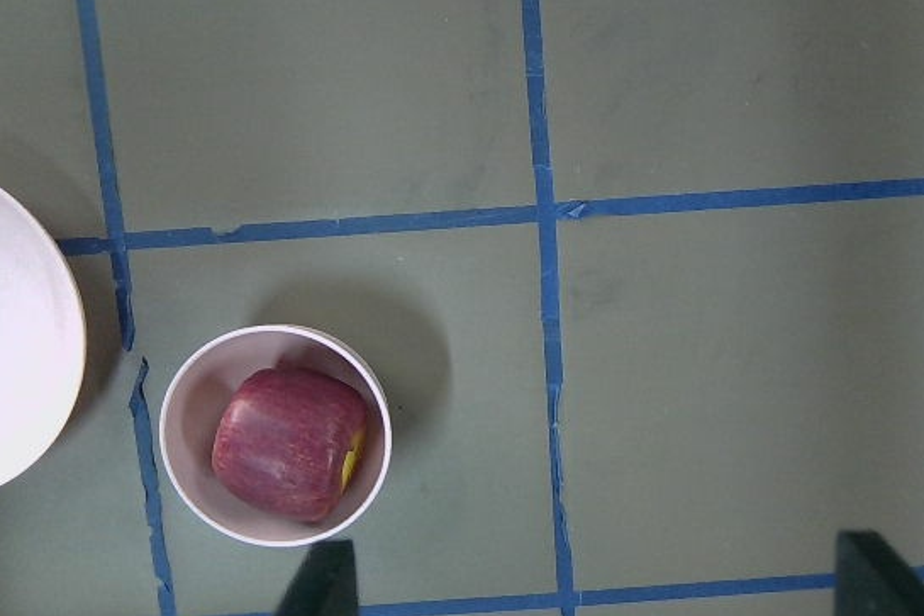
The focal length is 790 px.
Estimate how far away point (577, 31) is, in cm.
43.2
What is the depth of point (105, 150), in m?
0.438
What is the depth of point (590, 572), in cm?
48.0
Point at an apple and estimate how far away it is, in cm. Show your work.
Location: (292, 443)
Opposite edges: (264, 511), (316, 372)
Size in pixels = sqrt((316 - 264)**2 + (511 - 372)**2) = 148 px
Real size ~ 7.4 cm
Depth = focal length * real size / size in pixels = 790 * 7.4 / 148 = 39.5 cm
